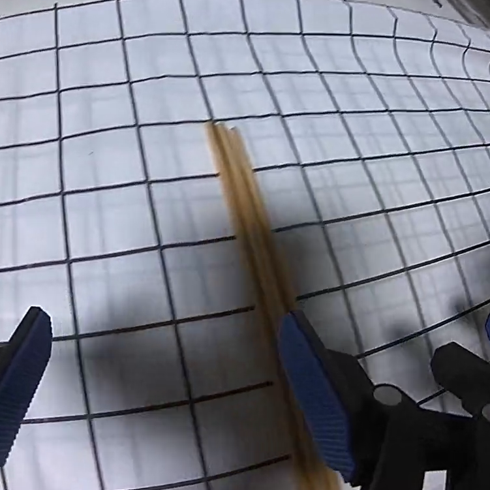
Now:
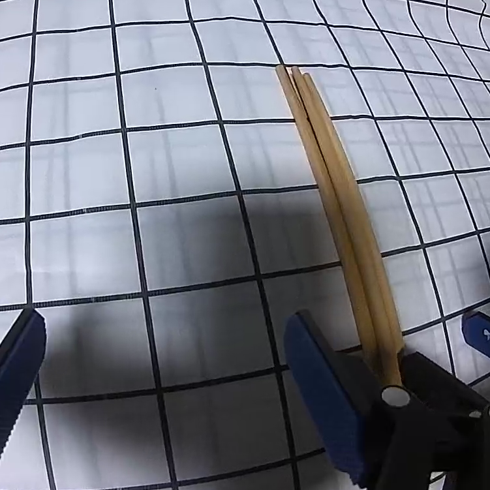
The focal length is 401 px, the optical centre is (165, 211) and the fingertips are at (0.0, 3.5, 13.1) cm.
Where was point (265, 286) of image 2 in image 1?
[179, 330]
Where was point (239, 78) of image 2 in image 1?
[169, 137]
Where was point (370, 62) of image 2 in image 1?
[304, 108]
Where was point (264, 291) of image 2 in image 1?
[179, 335]
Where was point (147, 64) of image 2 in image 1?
[86, 128]
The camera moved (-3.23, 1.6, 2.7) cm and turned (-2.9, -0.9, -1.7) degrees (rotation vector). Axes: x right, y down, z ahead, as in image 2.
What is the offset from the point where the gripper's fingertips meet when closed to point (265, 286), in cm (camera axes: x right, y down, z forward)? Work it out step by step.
Match in image 1: (179, 330)
Lens distortion: small
With the camera's turn undone = (179, 330) rotated by (2.9, 0.9, 1.7) degrees = (182, 309)
Parallax in x = 182 − 265 = -83 px
Pixels from centre = 182 − 165 = 17 px
Depth = (focal length × move right − pixels from centre × move ahead) ÷ parallax = (401 × (-3.23) − 17 × 2.7) ÷ (-83) = (-1295.23 − 45.9) ÷ (-83) = -1341.13 ÷ (-83) = 16.2 cm
Right of the camera = (x − centre x) × depth ÷ focal length = (265 − 165) × 16.2 ÷ 401 = 4.0 cm
Down from the camera = (y − centre y) × depth ÷ focal length = (286 − 211) × 16.2 ÷ 401 = 3.0 cm
Offset = (right, down, depth) − fingertips = (4.0, 3.0, 16.2) − (0.0, 3.5, 13.1) = (4.0, -0.5, 3.1) cm
Is that point where the fingertips would close? no
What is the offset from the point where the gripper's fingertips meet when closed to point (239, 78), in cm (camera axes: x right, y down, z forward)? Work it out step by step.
Match in image 1: (169, 137)
Lens distortion: too large to triangulate
Depth ≈ 20.4 cm
Right of the camera ≈ 4.0 cm
Down from the camera ≈ -7.1 cm
Offset = (right, down, depth) − fingertips = (4.0, -7.1, 20.4) − (0.0, 3.5, 13.1) = (4.0, -10.6, 7.3) cm
Is that point where the fingertips would close? no
